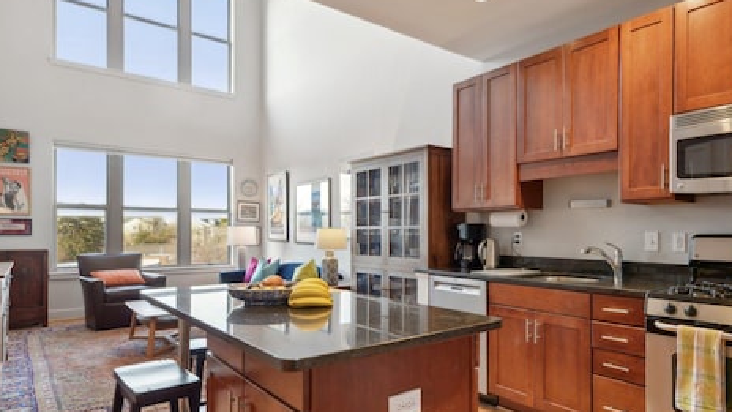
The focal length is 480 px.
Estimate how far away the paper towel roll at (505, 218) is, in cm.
374.8
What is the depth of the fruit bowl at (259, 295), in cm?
205.1
